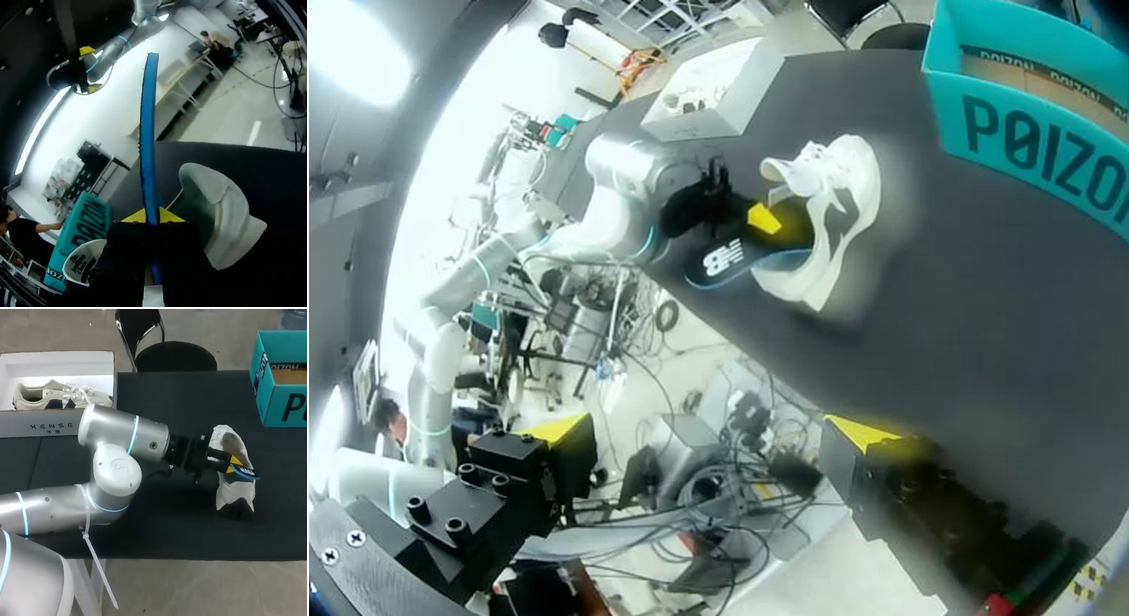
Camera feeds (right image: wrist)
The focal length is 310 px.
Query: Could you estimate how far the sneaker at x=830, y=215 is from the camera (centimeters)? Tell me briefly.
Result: The estimated depth of the sneaker at x=830, y=215 from the camera is 37.5 cm.
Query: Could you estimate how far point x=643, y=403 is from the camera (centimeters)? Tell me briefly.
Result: The estimated depth of point x=643, y=403 from the camera is 183.1 cm.
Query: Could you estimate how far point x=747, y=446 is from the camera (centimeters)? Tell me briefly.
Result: The estimated depth of point x=747, y=446 from the camera is 114.0 cm.
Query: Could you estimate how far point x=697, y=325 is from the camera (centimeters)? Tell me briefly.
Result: The estimated depth of point x=697, y=325 from the camera is 170.4 cm.
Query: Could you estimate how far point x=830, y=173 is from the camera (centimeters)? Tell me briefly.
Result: The estimated depth of point x=830, y=173 from the camera is 37.0 cm.
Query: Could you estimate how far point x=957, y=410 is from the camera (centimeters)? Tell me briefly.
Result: The estimated depth of point x=957, y=410 from the camera is 27.2 cm.
